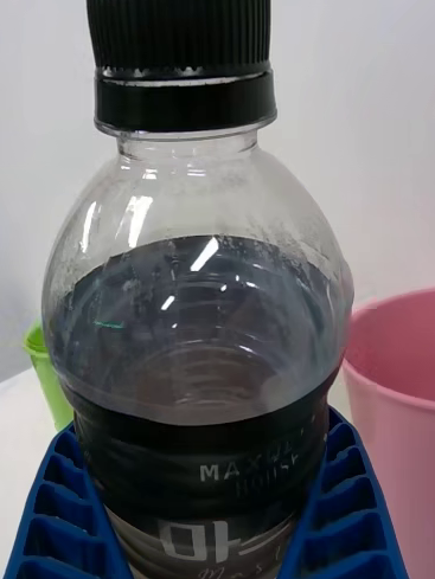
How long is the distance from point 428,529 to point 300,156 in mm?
310

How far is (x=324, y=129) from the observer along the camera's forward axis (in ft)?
1.34

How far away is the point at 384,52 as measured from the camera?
353 mm

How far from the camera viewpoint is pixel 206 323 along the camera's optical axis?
0.09m

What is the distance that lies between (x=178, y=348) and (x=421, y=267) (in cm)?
36.6

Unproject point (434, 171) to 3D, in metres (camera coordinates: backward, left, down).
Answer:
(-0.364, -0.169, -0.093)

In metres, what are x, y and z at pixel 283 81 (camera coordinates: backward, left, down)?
(-0.414, -0.060, -0.188)

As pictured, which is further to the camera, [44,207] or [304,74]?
[44,207]

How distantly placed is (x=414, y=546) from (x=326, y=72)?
35.3 cm

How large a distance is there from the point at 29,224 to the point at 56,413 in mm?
489

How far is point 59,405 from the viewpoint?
0.43m

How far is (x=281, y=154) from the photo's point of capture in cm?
44.5

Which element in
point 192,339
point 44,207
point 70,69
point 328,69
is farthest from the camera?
point 44,207

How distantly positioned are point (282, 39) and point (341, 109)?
0.268 feet

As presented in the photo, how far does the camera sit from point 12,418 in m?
0.78

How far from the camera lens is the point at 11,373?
1190mm

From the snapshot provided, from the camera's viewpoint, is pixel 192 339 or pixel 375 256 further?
pixel 375 256

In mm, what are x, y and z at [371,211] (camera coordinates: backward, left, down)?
(-410, -135, -69)

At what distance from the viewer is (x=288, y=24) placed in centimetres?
39.1

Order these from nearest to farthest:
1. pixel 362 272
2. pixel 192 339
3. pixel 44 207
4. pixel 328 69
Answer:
pixel 192 339
pixel 328 69
pixel 362 272
pixel 44 207

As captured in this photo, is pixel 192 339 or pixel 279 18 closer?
pixel 192 339

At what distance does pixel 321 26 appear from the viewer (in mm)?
374

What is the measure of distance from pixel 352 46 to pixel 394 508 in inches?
13.21
